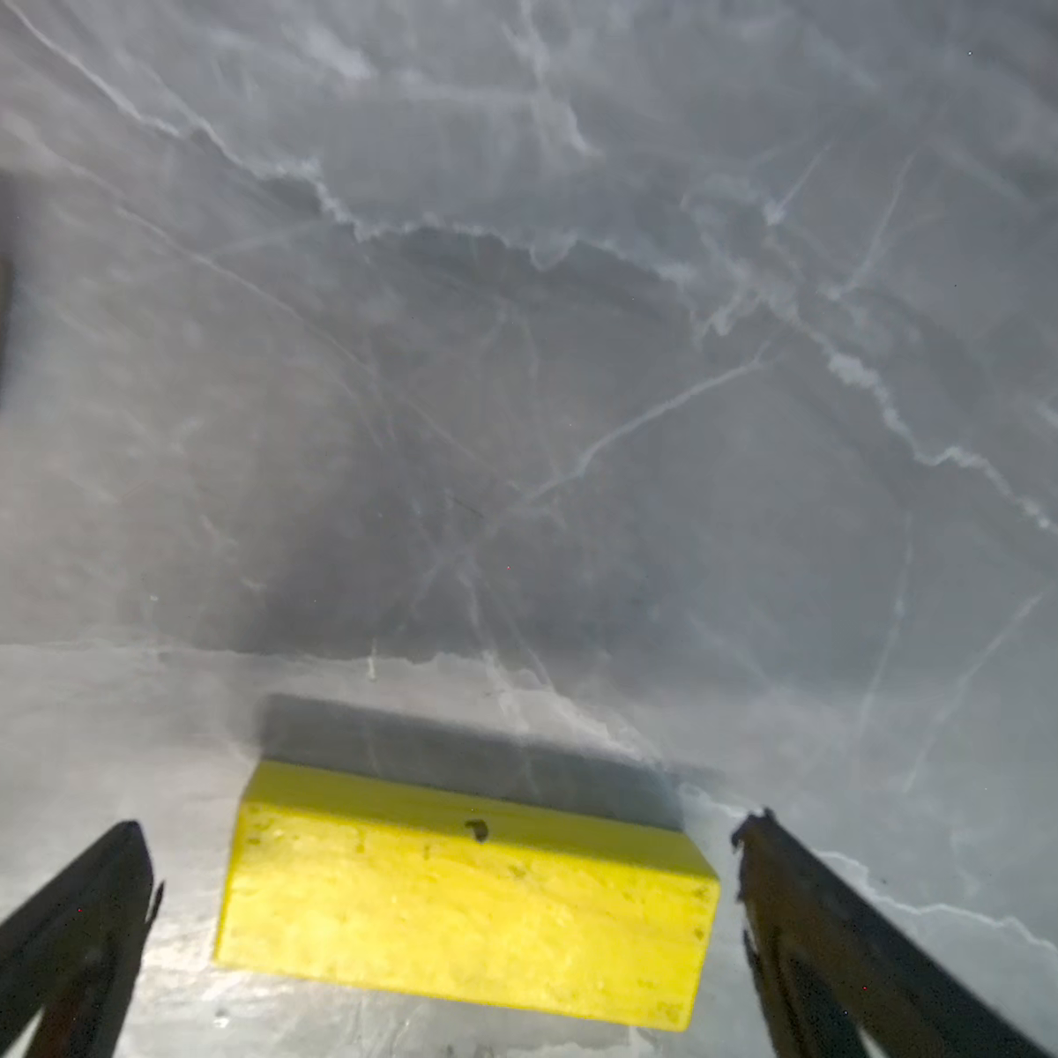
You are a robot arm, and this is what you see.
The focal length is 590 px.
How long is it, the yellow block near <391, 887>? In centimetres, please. about 8.9cm
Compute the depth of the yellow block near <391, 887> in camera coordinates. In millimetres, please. about 106mm
